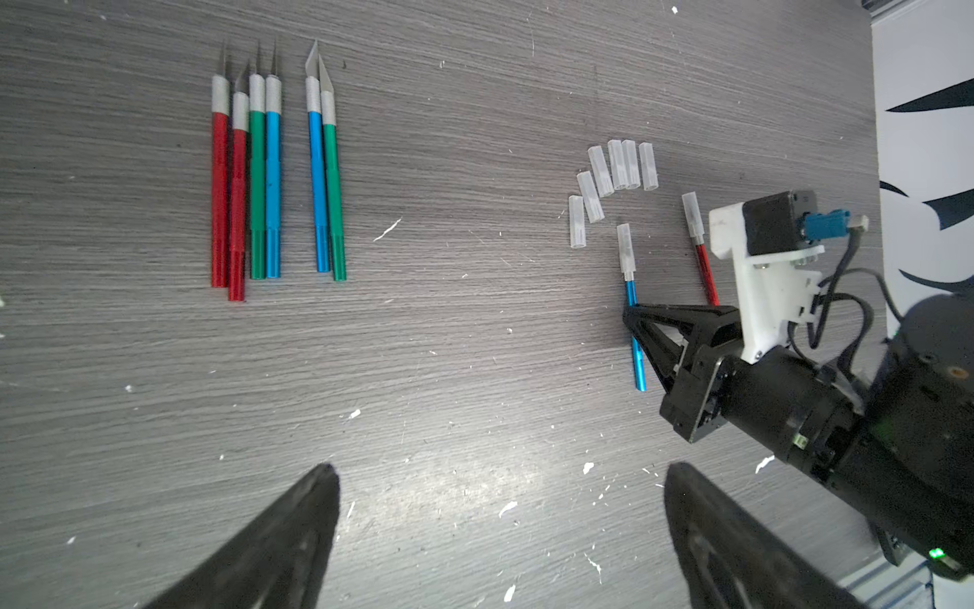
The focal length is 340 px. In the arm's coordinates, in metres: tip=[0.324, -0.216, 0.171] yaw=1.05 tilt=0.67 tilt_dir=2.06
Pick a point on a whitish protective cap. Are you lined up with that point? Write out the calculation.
Whitish protective cap: pixel (603, 180)
Spot straight below the gripper: (411, 389)
Gap right in the image ≈ 0.158 m
Gap up in the image ≈ 0.159 m
Image right, in the arm's axes = (cos(yaw), sin(yaw)) = (cos(1.05), sin(1.05)) = (0.498, 0.867)
Image up, in the arm's axes = (-sin(yaw), cos(yaw)) = (-0.867, 0.498)
Move = gap right × image right + gap up × image up = 0.158 × (0.498, 0.867) + 0.159 × (-0.867, 0.498) = (-0.059, 0.216) m
New position = tip + move = (0.324, -0.216) + (-0.059, 0.216) = (0.265, 0.000) m
Distance to move = √((-0.059)² + 0.216²) = 0.224 m
Lined up (within 0.02 m)? 0.224 ≥ 0.02, so no
